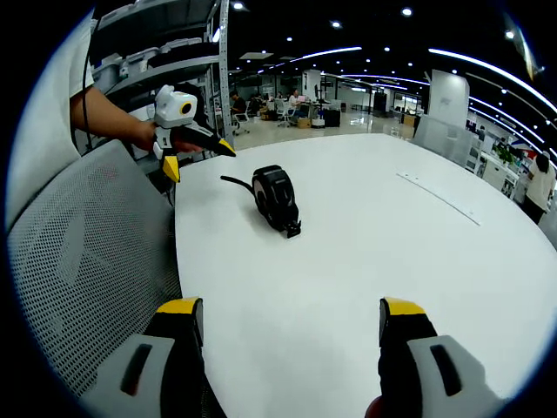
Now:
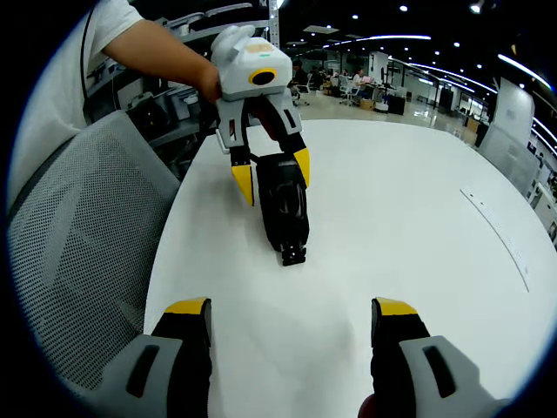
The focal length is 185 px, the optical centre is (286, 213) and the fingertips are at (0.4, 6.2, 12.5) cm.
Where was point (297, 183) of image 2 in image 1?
[287, 180]
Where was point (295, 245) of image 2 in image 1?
[291, 223]
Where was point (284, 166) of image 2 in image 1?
[268, 174]
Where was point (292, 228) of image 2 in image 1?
[287, 214]
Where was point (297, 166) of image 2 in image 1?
[283, 171]
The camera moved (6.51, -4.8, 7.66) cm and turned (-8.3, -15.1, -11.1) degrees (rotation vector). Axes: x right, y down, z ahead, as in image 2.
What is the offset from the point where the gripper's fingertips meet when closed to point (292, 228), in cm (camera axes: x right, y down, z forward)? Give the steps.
Match in image 1: (287, 214)
Lens distortion: small
With the camera's turn undone = (287, 214) rotated by (8.3, 15.1, 11.1) degrees = (339, 192)
Parallax in x = 339 - 292 = 47 px
Pixels from centre = 339 - 286 = 53 px
Depth = (focal length * move right - pixels from centre * move ahead) / parallax = (185 * 6.51 - 53 * 7.66) / 47 = (1204.35 - 405.98) / 47 = 798.37 / 47 = 17.0 cm
Right of the camera = (x - centre x) * depth / focal length = (292 - 286) * 17.0 / 185 = 0.6 cm
Down from the camera = (y - centre y) * depth / focal length = (228 - 213) * 17.0 / 185 = 1.4 cm
Offset = (right, down, depth) - fingertips = (0.6, 1.4, 17.0) - (0.4, 6.2, 12.5) = (0.2, -4.8, 4.5) cm
Between the fingers? no
